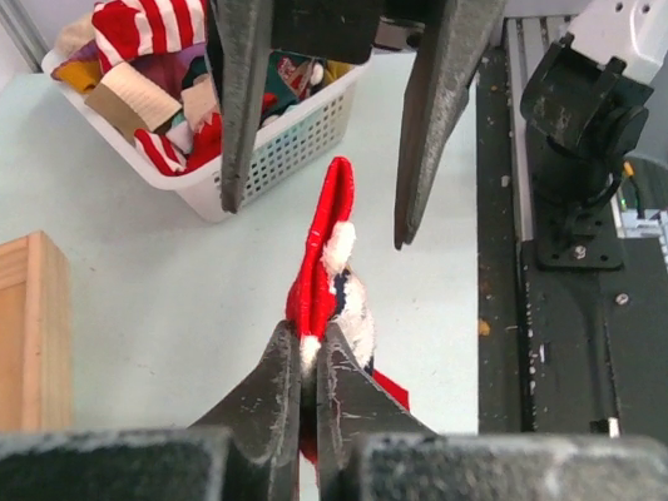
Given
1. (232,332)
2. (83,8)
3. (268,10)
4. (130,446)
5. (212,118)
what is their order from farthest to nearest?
(83,8) > (212,118) > (232,332) > (268,10) > (130,446)

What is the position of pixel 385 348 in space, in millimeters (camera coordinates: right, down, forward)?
(44, 85, 463)

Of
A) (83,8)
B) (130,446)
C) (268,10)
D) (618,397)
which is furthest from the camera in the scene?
(83,8)

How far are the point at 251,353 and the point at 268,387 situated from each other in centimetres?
39.4

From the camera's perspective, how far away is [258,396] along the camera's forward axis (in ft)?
0.296

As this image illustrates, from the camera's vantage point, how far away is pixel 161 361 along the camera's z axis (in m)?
0.485

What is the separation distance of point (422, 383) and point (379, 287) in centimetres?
10.2

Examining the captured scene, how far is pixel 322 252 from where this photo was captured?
0.139 metres

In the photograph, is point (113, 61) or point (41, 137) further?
point (41, 137)

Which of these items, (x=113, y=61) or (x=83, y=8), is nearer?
(x=113, y=61)

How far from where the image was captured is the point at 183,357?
0.485 metres

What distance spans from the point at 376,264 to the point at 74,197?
0.382 m

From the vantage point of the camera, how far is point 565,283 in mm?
476

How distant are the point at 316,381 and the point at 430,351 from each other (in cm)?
37.4

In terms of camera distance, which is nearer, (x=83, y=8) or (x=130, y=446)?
(x=130, y=446)

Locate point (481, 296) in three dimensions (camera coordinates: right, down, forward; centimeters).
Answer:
(13.4, 4.2, 49.1)

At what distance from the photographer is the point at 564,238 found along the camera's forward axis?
496mm

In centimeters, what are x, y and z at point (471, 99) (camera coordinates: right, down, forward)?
(16.4, -18.0, 65.3)

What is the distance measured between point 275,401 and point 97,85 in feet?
1.983

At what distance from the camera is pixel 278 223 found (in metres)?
0.569

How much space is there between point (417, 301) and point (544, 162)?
0.179 meters

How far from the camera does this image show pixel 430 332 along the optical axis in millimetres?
469

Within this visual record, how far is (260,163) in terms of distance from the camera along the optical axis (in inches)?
21.32
